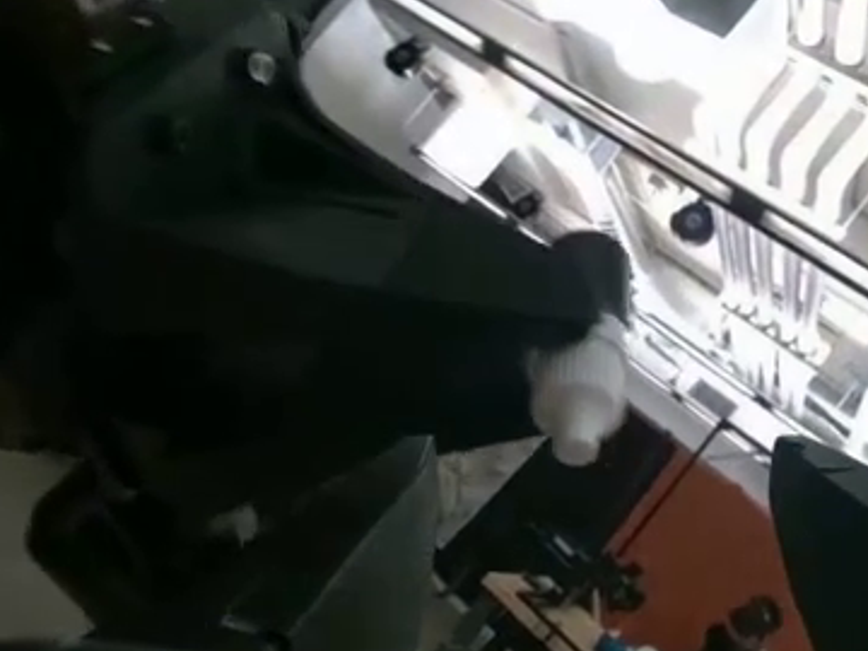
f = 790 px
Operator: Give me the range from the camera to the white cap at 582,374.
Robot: Close to 4.9 in.
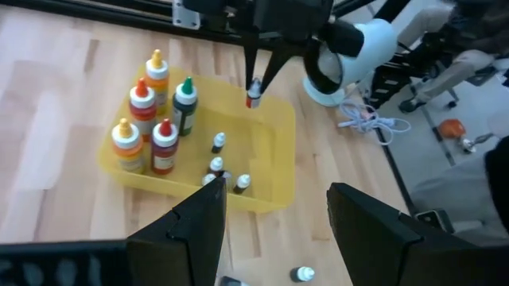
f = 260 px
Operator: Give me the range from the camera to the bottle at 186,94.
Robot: Close to 13.5 in.
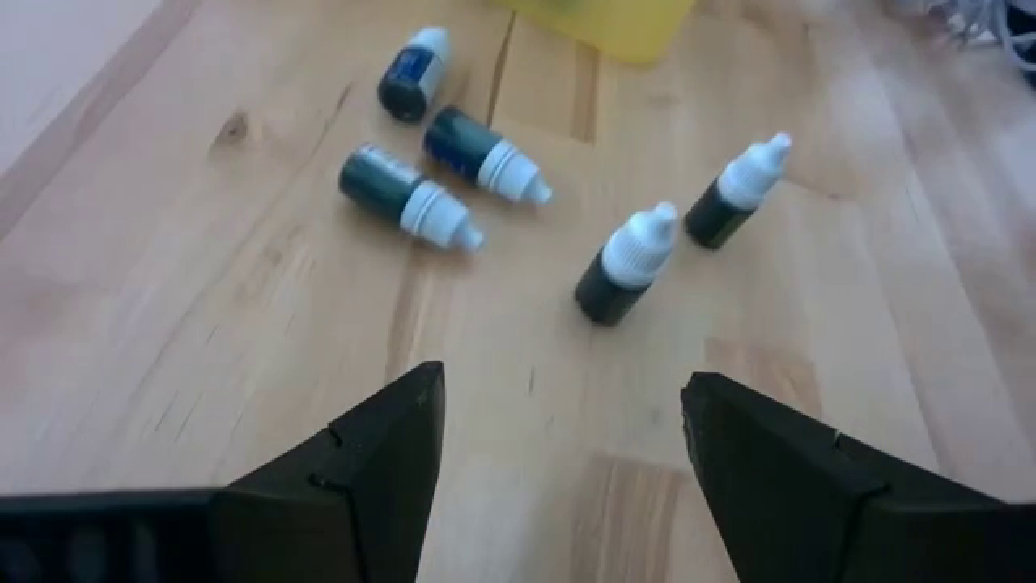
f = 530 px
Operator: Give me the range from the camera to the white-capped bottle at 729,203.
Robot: Close to 7.3 in.
